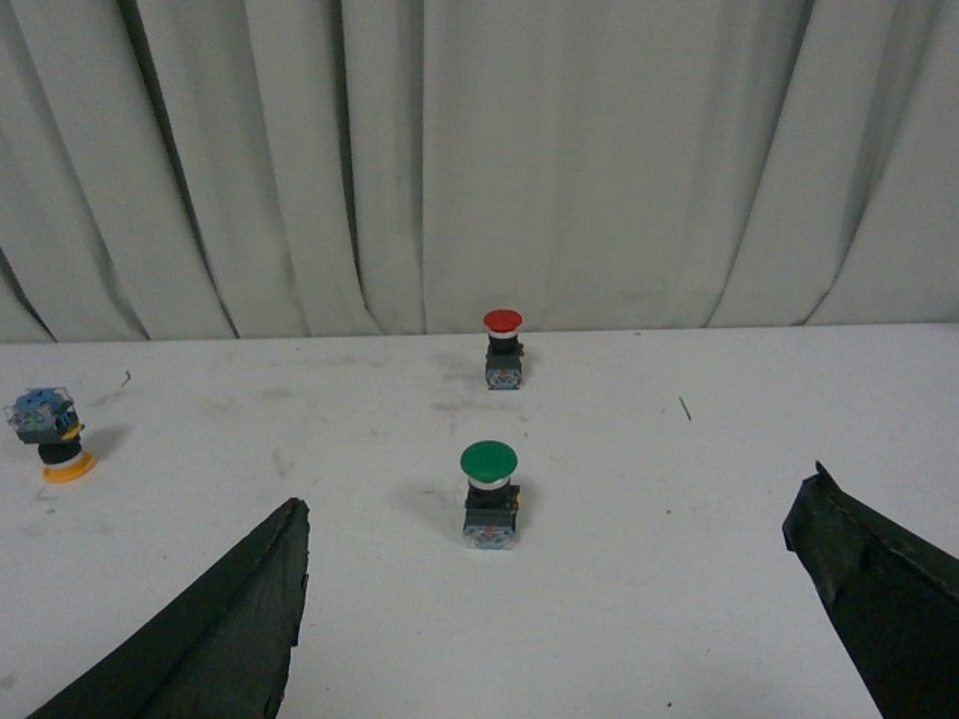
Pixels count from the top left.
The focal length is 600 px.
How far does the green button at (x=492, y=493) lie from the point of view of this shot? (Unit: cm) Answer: About 40 centimeters.
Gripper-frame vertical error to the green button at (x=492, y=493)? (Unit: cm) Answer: 20 centimeters down.
